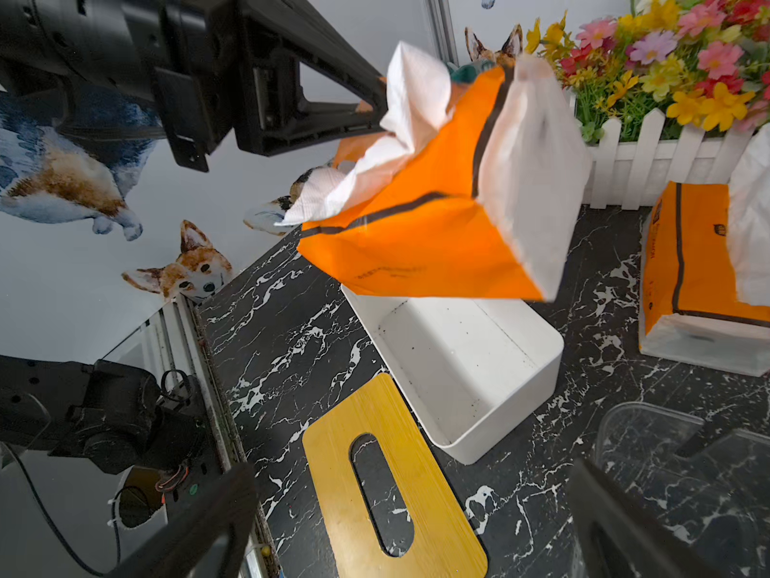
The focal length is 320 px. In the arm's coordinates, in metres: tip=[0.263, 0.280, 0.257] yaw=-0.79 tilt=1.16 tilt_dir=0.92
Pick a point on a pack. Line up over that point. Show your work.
Pack: pixel (431, 241)
Spot straight below the gripper: (500, 538)
Offset right in the image ~ 0.004 m
Offset up in the image ~ 0.101 m
Image right, in the arm's axes = (cos(yaw), sin(yaw)) = (cos(-0.79), sin(-0.79)) = (0.704, -0.710)
Image up, in the arm's axes = (-sin(yaw), cos(yaw)) = (0.710, 0.704)
Move = offset right * image right + offset up * image up = 0.004 * (0.704, -0.710) + 0.101 * (0.710, 0.704) = (0.075, 0.068) m
New position = tip + move = (0.263, 0.280) + (0.075, 0.068) = (0.338, 0.348) m
Distance to move = sqrt(0.075**2 + 0.068**2) = 0.101 m
Lined up before the move (within 0.02 m)? 0.101 >= 0.02, so no
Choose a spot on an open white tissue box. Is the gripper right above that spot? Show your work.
Open white tissue box: pixel (506, 414)
Spot straight below the gripper: (500, 538)
Offset right in the image ~ 0.022 m
Offset up in the image ~ 0.074 m
Image right, in the arm's axes = (cos(yaw), sin(yaw)) = (cos(-0.79), sin(-0.79)) = (0.704, -0.710)
Image up, in the arm's axes = (-sin(yaw), cos(yaw)) = (0.710, 0.704)
Move = offset right * image right + offset up * image up = 0.022 * (0.704, -0.710) + 0.074 * (0.710, 0.704) = (0.068, 0.036) m
New position = tip + move = (0.263, 0.280) + (0.068, 0.036) = (0.331, 0.316) m
Distance to move = sqrt(0.068**2 + 0.036**2) = 0.077 m
Lined up (within 0.02 m)? 0.077 >= 0.02, so no
